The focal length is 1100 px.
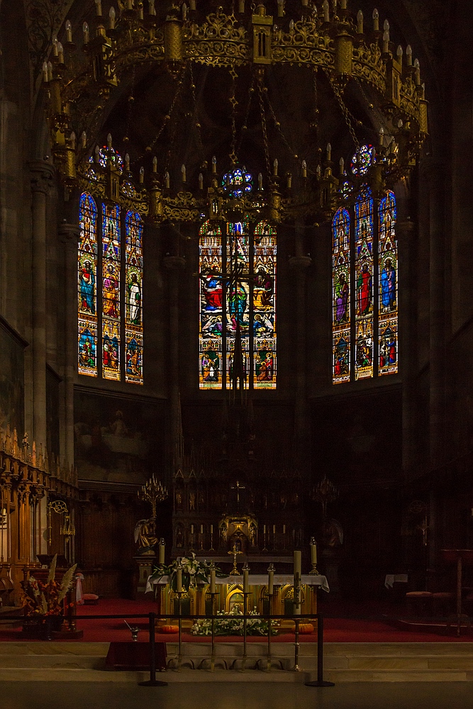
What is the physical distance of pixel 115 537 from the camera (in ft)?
88.1

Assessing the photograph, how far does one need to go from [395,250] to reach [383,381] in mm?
3297

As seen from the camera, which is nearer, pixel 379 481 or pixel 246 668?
pixel 246 668

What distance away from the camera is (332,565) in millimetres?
25484

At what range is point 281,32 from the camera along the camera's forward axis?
12.2m

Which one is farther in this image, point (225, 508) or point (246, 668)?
point (225, 508)

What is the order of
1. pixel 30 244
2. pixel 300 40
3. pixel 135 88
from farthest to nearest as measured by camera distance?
pixel 135 88 → pixel 30 244 → pixel 300 40

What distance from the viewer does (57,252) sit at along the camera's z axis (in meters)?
26.7

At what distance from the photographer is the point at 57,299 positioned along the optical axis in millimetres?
26500

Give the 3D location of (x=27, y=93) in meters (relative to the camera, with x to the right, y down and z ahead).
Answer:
(-4.44, -5.55, 23.33)

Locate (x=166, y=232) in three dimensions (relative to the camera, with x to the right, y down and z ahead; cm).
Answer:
(-190, -329, 2975)

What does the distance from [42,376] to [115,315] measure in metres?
5.59

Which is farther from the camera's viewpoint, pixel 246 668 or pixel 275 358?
pixel 275 358

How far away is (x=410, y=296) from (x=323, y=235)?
4.04 m

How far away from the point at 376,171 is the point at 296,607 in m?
5.74

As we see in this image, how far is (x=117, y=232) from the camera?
29078mm

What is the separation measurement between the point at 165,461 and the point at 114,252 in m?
5.64

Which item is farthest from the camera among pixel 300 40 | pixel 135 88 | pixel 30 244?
pixel 135 88

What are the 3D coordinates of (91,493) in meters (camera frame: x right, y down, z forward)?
(-3.48, 3.32, 26.31)

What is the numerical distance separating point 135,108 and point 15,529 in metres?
13.6

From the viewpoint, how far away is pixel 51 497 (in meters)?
23.7

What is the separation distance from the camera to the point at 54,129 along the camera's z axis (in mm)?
13688

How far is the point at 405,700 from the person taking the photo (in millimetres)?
10297
